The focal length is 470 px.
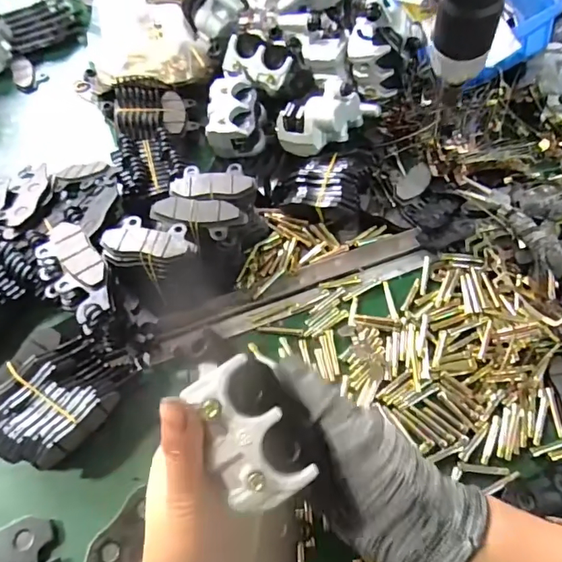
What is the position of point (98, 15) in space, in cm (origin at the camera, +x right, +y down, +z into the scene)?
(-23.4, -33.9, 60.1)

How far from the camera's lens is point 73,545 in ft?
1.136

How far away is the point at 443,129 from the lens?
531 millimetres

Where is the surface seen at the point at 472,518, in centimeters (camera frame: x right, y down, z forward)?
(9.9, 12.3, 24.3)

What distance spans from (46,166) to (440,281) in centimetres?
43.8

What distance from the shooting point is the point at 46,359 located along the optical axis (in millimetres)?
373

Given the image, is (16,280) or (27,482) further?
(16,280)

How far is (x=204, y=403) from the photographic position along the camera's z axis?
23.2cm

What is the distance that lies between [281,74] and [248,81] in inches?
1.46

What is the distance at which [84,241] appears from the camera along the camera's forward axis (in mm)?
378

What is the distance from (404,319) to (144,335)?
0.768 ft

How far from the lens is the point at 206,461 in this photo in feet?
0.762

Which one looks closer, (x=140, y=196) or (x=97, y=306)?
(x=97, y=306)

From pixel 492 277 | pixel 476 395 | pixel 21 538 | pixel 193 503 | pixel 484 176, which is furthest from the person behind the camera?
pixel 484 176

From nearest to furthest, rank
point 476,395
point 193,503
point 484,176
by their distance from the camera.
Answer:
point 193,503 → point 476,395 → point 484,176

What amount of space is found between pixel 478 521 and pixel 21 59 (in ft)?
2.327

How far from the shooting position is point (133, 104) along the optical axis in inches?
21.30

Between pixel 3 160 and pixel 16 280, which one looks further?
pixel 3 160

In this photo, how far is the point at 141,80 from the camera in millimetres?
555

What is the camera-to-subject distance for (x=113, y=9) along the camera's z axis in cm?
60.8

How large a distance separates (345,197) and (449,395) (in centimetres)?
20.6

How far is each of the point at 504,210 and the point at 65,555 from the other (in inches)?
18.72

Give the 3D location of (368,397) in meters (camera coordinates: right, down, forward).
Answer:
(0.075, 0.099, 0.403)
